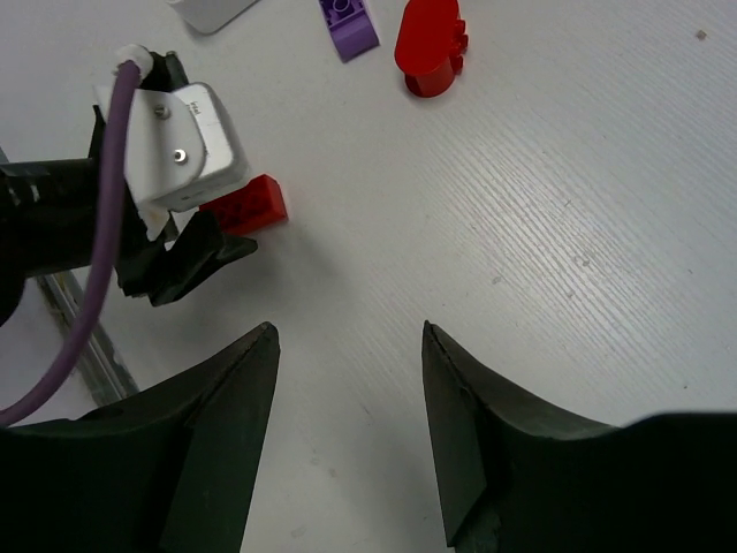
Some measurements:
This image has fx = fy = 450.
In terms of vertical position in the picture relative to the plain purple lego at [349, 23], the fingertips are further down.
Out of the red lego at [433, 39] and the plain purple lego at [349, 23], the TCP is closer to the red lego.
